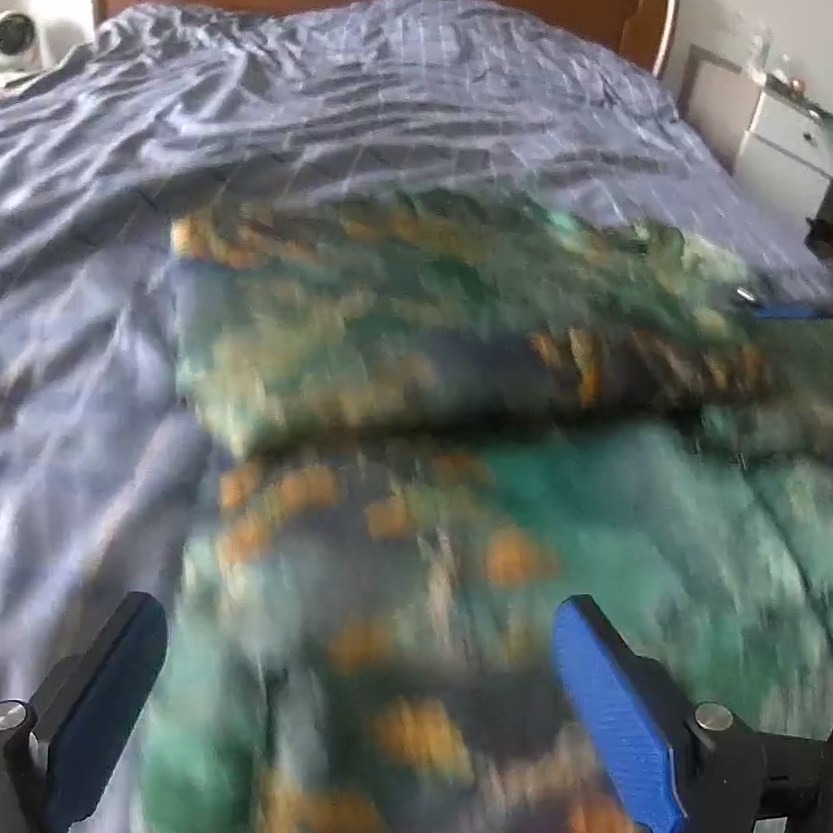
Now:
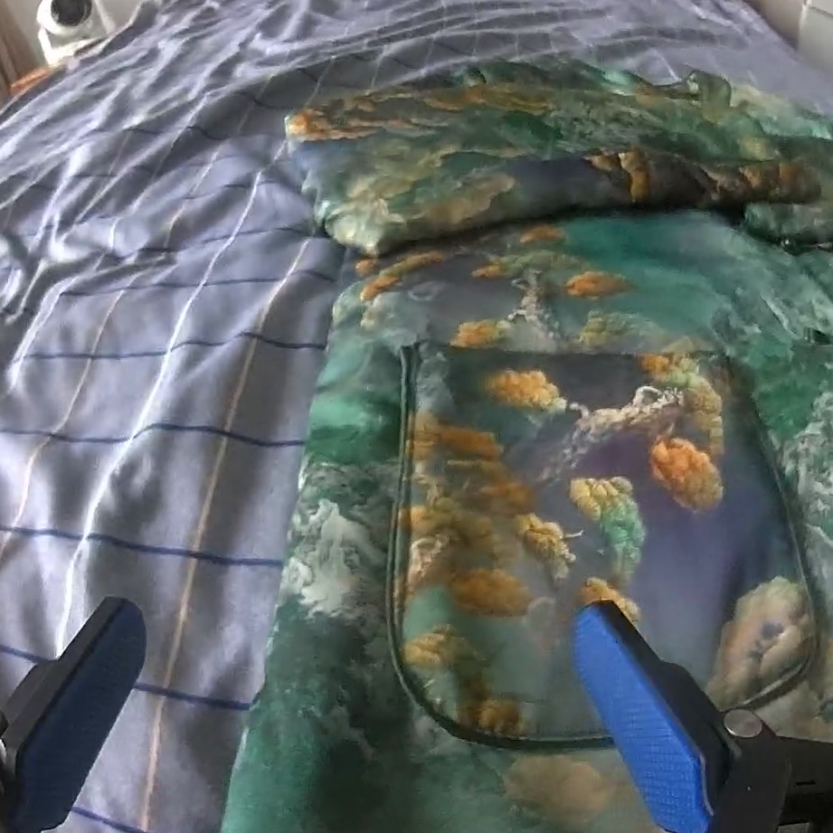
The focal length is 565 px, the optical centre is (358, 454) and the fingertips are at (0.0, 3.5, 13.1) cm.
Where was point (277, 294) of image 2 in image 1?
[118, 514]
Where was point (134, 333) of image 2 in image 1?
out of view
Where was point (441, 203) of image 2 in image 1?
[335, 391]
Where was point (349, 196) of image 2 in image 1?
[216, 360]
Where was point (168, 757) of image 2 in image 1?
out of view
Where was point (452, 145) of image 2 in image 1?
[361, 293]
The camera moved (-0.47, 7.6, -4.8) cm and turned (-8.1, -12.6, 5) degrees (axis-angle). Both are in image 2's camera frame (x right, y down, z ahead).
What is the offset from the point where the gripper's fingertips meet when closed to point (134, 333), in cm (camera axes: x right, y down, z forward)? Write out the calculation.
Match in image 1: out of view, so can't triangulate
Estimated depth ≈ 26.4 cm
Right of the camera ≈ -11.3 cm
Down from the camera ≈ -6.1 cm
Offset = (right, down, depth) − fingertips = (-11.3, -6.1, 26.4) − (0.0, 3.5, 13.1) = (-11.3, -9.6, 13.3) cm
Between the fingers? no
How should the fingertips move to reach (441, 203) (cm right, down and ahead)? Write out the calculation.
Match in image 1: (335, 391)
Lens distortion: too large to triangulate
Estimated depth ≈ 25.1 cm
Right of the camera ≈ 4.0 cm
Down from the camera ≈ -12.1 cm
Offset = (right, down, depth) − fingertips = (4.0, -12.1, 25.1) − (0.0, 3.5, 13.1) = (4.0, -15.6, 12.0) cm
Between the fingers? no
